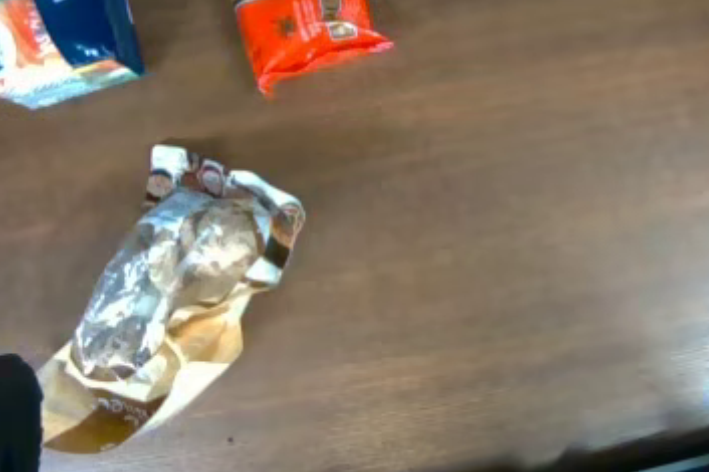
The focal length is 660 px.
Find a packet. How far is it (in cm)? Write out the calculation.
Location: (201, 254)
Endpoints: (95, 450), (238, 171)
Size in the image = sqrt((238 - 95)^2 + (450 - 171)^2) = 314 px
Real size ≈ 17.9 cm
Distance from the camera = focal length * real size / size in the image = 660 * 17.9 / 314 = 37.6 cm
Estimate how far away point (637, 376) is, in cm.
43.1
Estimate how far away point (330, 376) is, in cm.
41.5
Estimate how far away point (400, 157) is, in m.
0.43
